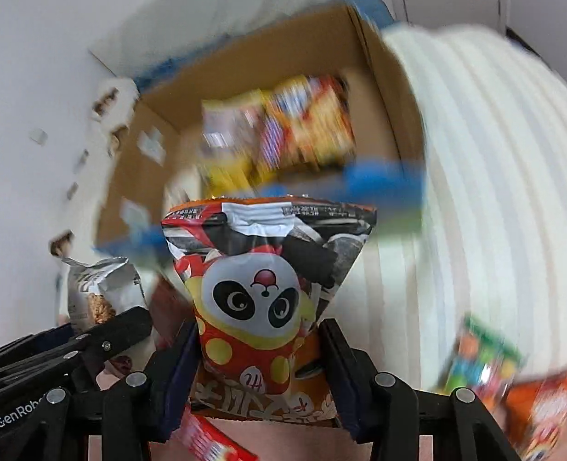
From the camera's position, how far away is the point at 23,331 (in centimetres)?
69.8

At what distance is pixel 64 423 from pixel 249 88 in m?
0.43

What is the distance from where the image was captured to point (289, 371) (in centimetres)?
9.1

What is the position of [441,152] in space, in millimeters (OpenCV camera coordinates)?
(167, -84, 257)

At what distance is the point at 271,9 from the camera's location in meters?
1.22

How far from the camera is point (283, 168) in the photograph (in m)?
0.30

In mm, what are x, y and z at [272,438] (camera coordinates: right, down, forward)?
(-7, 219, 241)

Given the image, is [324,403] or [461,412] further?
[324,403]

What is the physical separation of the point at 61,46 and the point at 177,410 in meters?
2.05

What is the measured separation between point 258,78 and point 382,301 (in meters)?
0.33

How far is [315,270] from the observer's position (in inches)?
3.47

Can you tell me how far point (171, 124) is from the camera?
440 mm

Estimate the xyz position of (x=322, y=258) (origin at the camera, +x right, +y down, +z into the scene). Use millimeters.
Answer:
(12, 9, 88)

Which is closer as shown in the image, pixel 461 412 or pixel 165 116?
pixel 461 412

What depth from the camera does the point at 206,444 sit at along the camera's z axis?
0.27m

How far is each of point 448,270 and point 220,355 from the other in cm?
21.8

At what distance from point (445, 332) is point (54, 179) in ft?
5.08

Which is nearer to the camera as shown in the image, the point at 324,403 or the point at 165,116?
the point at 324,403

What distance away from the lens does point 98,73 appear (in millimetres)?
1367

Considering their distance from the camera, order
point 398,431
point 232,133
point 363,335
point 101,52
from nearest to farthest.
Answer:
point 398,431
point 363,335
point 232,133
point 101,52

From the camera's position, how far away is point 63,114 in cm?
111.1

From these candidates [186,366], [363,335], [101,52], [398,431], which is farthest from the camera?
[101,52]

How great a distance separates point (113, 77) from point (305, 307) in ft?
7.07
